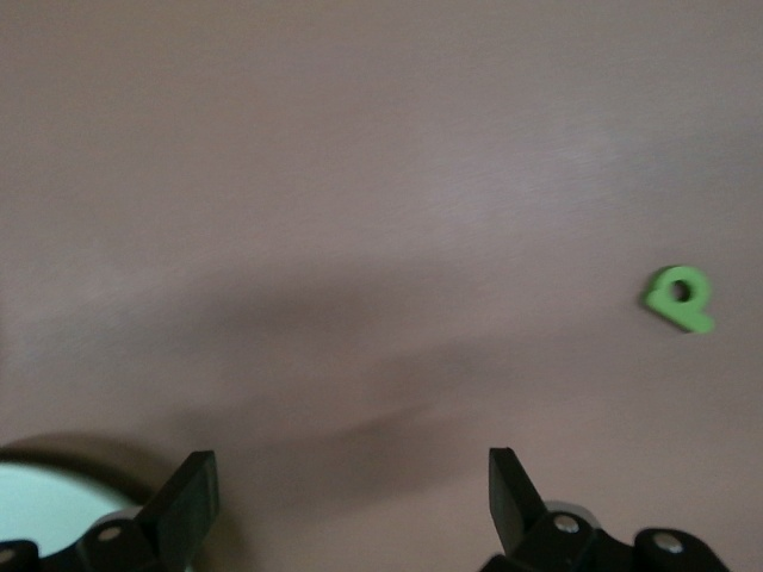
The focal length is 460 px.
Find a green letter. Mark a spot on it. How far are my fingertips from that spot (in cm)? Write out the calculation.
Where the fingertips would meet: at (353, 455), depth ≈ 16.4 cm
Green letter: at (680, 297), depth ≈ 22.2 cm
Forward = object depth - fingertip depth = 22.2 - 16.4 = 5.8 cm
Right of the fingertips ≈ 15.5 cm
Down from the fingertips ≈ -5.5 cm
Total distance = √(forward² + right² + down²) = √(5.8² + 15.5² + (-5.5)²) = 17.4 cm
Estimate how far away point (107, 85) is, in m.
0.217
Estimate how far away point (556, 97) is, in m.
0.215
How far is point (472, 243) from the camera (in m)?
0.221
